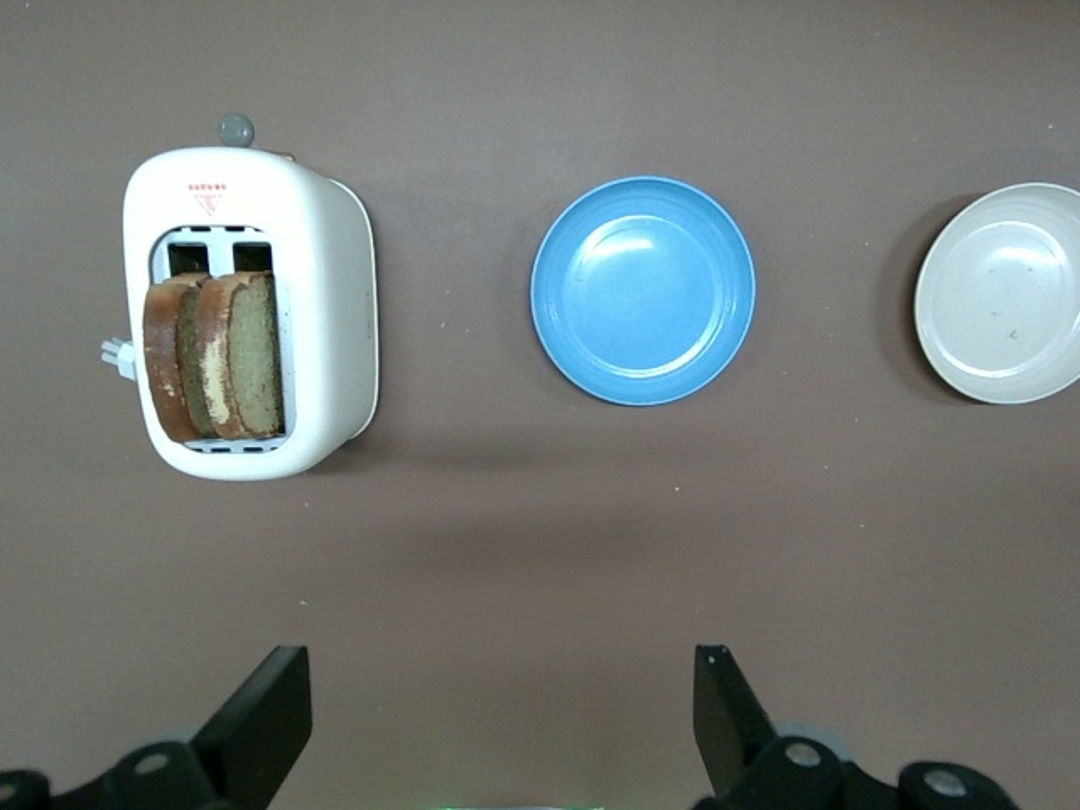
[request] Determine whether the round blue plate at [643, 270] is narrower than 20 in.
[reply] yes
